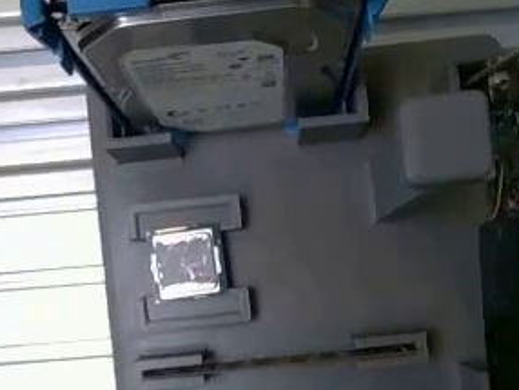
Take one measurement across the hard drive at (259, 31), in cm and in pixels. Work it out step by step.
Real size ≈ 11.1 cm
Edge pixels: (53, 52), (374, 20)
Size in the image = √((374 - 53)² + (52 - 20)²) = 323 px
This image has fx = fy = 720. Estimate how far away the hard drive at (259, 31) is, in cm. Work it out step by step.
Distance = focal length × real size / size in the image = 720 × 11.1 / 323 = 24.7 cm
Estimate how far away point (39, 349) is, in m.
0.384
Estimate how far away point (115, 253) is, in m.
0.373
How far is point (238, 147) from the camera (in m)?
0.371
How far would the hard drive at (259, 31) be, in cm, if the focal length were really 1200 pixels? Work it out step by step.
Distance = focal length × real size / size in the image = 1200 × 11.1 / 323 = 41.2 cm
